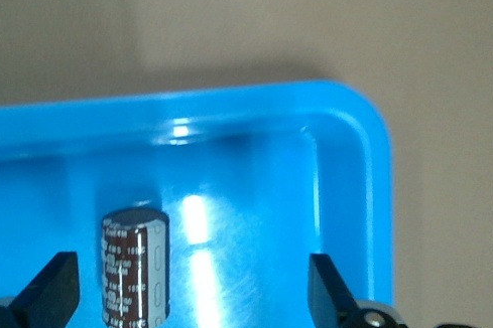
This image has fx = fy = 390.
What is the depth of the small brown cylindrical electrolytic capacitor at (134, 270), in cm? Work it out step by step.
Physical size ~ 2.8 cm
Edge pixels: (102, 270), (168, 270)
Apparent size = 168 - 102 = 66 px
Distance from the camera = focal length * physical size / apparent size = 390 * 2.8 / 66 = 16.5 cm
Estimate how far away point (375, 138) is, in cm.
17.6
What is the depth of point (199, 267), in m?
0.197
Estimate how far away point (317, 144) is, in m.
0.201
